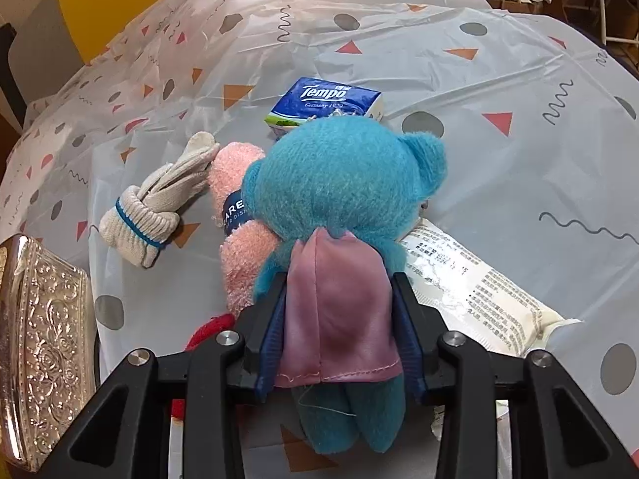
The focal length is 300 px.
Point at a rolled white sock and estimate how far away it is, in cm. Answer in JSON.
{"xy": [159, 205], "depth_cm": 19.4}
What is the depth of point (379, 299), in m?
0.101
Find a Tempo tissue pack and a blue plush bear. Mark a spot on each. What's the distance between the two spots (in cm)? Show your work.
Tempo tissue pack: at (326, 102), depth: about 20.8 cm
Blue plush bear: at (341, 191), depth: about 11.1 cm
Gap across the image: about 6.7 cm
Depth gap = 20.8 - 11.1 = 9.7 cm
Total distance = sqrt(gap across the image^2 + depth gap^2) = sqrt(6.7^2 + 9.7^2) = 11.8 cm
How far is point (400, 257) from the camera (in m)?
0.122
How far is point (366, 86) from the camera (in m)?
0.249
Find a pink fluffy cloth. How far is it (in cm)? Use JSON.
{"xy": [238, 249], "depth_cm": 13.7}
